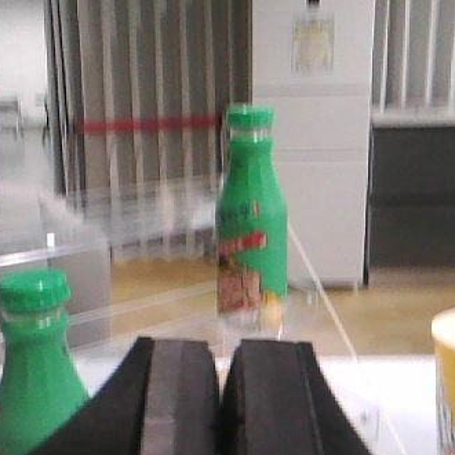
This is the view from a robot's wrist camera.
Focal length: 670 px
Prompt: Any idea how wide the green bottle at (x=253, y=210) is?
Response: Probably around 0.061 metres.

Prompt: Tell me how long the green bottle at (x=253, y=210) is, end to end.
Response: About 0.179 metres, I think.

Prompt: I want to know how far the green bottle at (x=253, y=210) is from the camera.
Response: 0.582 metres.

